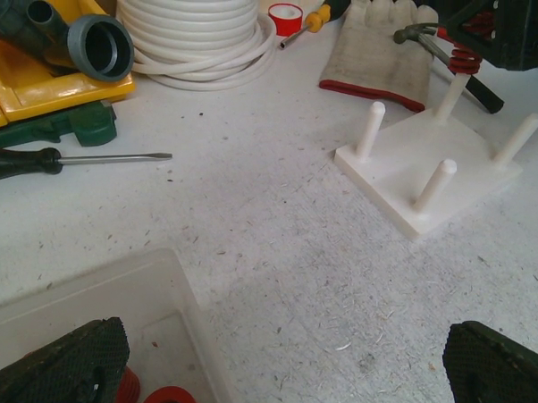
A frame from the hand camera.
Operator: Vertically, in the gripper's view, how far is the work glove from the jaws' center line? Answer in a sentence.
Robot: Relative to where the jaws point in the wrist view, the work glove is 5.6 centimeters up.
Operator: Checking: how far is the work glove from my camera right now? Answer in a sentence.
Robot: Relative to the camera, the work glove sits at a depth of 44.5 centimeters.
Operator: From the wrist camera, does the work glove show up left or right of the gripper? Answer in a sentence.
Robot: The work glove lies to the gripper's right.
